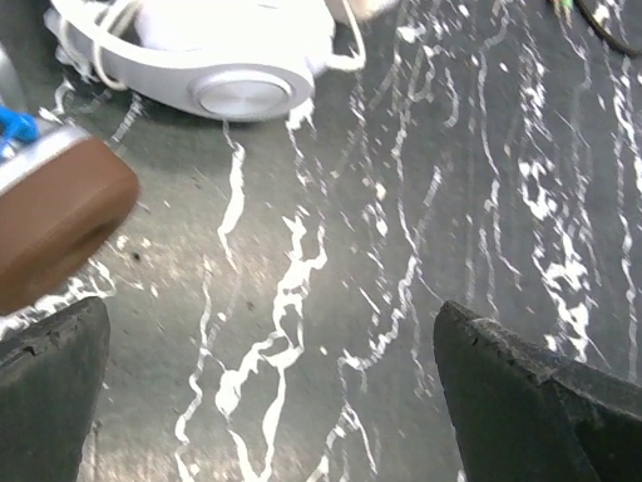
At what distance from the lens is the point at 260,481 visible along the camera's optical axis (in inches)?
10.78

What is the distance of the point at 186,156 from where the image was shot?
10.92 inches

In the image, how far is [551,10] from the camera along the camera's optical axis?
16.89 inches

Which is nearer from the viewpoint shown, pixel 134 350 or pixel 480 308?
pixel 134 350

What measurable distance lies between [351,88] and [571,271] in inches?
8.21

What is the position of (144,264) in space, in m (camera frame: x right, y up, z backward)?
(-0.087, -0.011, -0.260)

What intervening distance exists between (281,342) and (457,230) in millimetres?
141

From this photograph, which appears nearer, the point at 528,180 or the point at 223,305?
the point at 223,305

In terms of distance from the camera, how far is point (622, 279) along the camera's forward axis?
427 millimetres

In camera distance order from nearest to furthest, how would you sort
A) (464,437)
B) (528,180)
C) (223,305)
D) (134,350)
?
(464,437) < (134,350) < (223,305) < (528,180)

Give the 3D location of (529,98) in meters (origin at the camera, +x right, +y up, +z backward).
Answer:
(0.150, 0.103, -0.405)

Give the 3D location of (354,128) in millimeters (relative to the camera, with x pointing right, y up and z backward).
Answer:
(19, 67, -329)

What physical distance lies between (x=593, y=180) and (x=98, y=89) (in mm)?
358

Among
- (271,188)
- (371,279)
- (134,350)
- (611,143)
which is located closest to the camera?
(134,350)

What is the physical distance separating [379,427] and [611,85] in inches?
13.17

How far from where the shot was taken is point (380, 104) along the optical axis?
0.341m

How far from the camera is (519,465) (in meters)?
0.099

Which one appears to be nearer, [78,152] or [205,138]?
[78,152]

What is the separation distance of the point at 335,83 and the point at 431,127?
73 millimetres

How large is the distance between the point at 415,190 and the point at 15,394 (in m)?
0.283

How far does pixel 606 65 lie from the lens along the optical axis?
45.2 cm

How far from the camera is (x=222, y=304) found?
277 mm

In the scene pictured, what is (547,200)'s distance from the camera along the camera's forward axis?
1.309 ft
